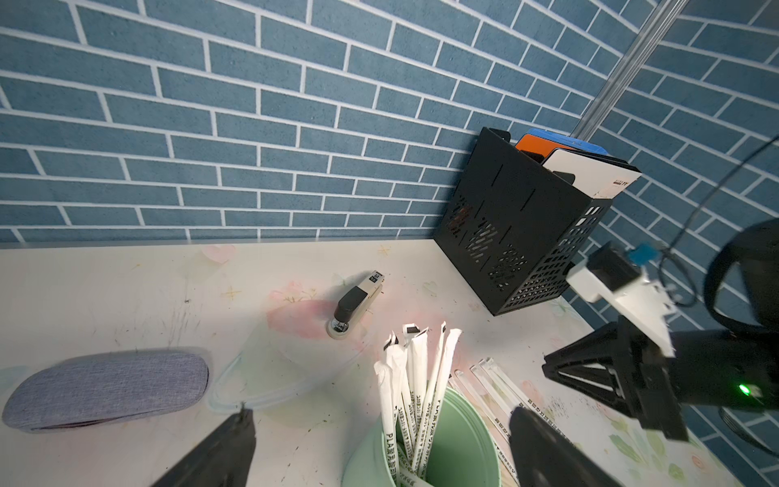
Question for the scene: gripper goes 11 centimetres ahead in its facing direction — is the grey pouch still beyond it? yes
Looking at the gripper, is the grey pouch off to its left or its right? left
